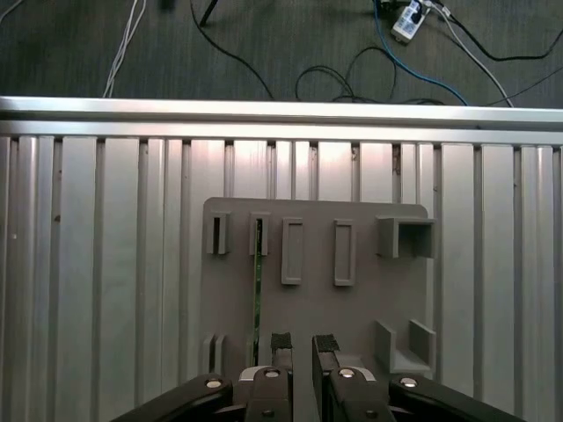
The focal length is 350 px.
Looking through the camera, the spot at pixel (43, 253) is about 13 inches away.
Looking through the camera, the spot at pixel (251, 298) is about 12 inches away.
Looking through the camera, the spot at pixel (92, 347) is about 12 inches away.
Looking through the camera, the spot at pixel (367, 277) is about 13 inches away.
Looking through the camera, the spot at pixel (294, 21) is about 47 inches away.
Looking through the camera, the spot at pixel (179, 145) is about 13 inches away.
